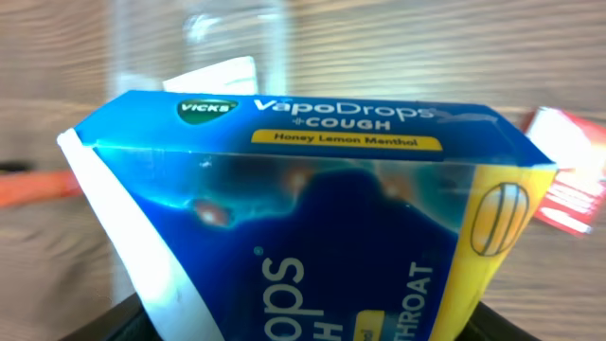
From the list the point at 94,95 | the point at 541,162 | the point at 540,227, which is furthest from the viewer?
the point at 94,95

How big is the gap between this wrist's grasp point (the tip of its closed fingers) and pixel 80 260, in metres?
0.383

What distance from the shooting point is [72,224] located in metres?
0.362

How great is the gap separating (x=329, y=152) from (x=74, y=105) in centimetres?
40.6

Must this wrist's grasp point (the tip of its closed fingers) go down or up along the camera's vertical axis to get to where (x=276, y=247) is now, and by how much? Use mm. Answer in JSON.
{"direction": "up", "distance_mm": 21}

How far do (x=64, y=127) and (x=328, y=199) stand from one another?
1.360ft

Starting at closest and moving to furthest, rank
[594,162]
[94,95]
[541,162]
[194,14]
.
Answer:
1. [541,162]
2. [594,162]
3. [194,14]
4. [94,95]

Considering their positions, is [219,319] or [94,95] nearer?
[219,319]

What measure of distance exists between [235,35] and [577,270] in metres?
0.396

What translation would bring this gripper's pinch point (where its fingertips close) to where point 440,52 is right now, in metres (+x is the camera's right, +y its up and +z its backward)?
(0.132, 0.144, -0.191)

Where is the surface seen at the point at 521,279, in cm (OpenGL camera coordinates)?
(20.9, -10.5, -28.7)

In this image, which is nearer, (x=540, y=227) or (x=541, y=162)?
(x=541, y=162)

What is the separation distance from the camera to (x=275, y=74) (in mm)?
311

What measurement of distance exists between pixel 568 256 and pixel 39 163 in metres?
0.570

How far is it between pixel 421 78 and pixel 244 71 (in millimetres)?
173

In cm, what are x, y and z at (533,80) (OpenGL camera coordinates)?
(21.1, 8.0, -27.5)

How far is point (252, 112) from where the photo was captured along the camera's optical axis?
6.2cm

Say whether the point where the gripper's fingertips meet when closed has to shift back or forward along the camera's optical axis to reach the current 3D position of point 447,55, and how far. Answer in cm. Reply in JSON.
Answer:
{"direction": "forward", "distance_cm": 19.0}

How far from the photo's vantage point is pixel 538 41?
0.894 feet

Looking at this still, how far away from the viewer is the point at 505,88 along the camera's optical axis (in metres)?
0.279

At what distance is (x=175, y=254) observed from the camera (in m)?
0.057

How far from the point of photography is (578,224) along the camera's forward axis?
26.6 centimetres

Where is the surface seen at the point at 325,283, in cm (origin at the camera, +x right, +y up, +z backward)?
(0.5, -2.1, -5.7)

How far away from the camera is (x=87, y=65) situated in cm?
34.3

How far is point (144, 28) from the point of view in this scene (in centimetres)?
33.0

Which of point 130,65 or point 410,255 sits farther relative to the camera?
point 130,65

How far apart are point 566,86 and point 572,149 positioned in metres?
0.064
